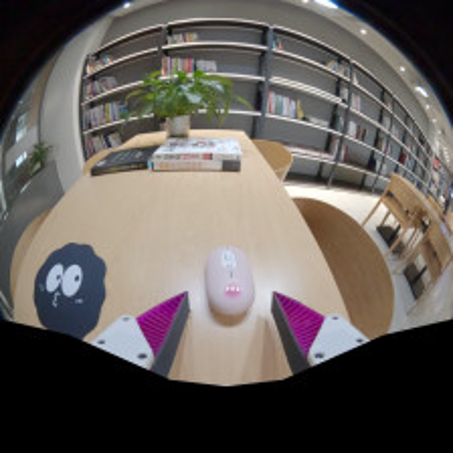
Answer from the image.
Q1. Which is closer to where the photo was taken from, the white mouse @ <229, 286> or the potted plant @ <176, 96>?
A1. The white mouse.

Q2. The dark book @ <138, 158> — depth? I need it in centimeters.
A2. 49.7 centimeters.

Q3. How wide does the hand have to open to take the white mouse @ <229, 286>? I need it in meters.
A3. 0.053 meters.

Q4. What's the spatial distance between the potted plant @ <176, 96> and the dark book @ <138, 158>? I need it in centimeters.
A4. 26.0 centimeters.

